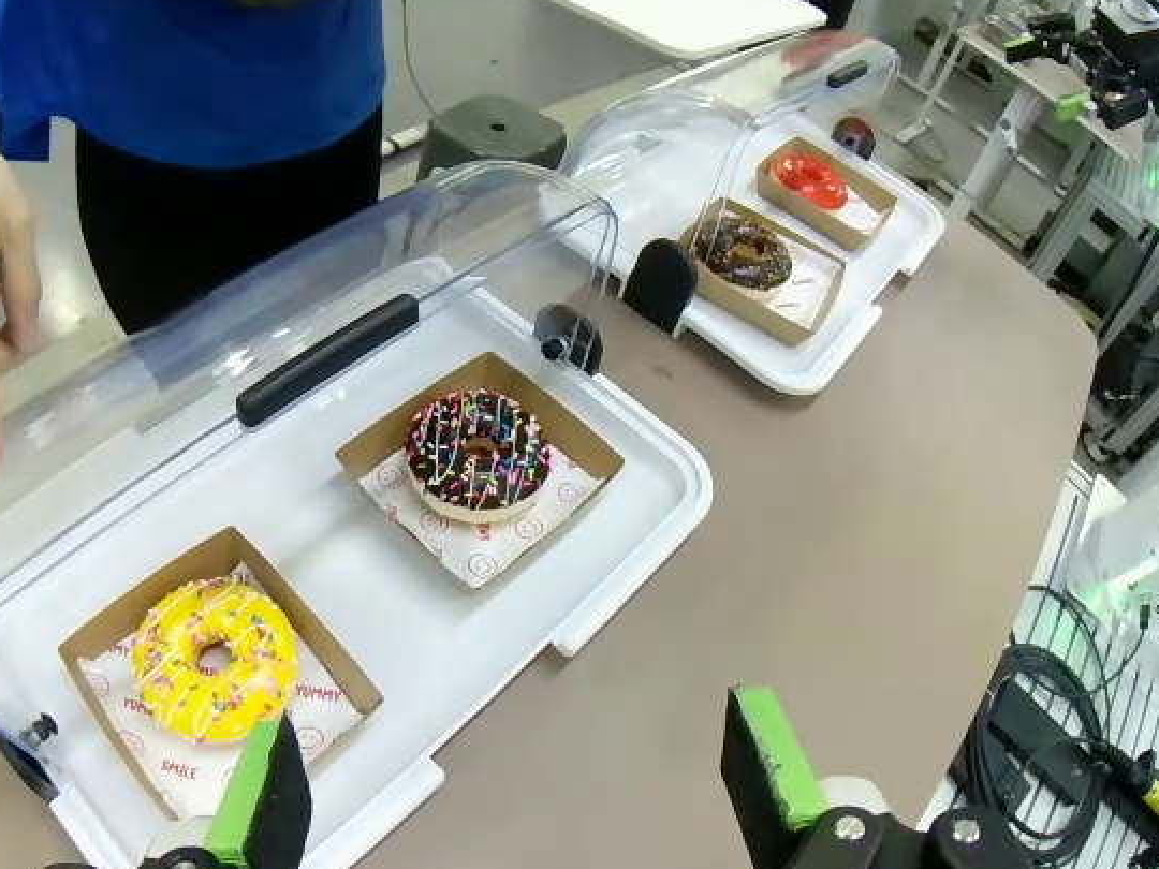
How broad is the sprinkled donut near (475, 445)?
[1] 2.5 centimetres
[2] 1.3 centimetres
[3] 4.8 centimetres
[4] 8.9 centimetres
[4]
Find the distance between the yellow donut near (202, 707) and the camera.
[1] 62.1 centimetres
[2] 38.3 centimetres
[3] 163.4 centimetres
[4] 100.8 centimetres
[2]
What's the 3D distance the yellow donut near (202, 707) to the sprinkled donut near (475, 445)?
[1] 41.2 centimetres
[2] 22.9 centimetres
[2]
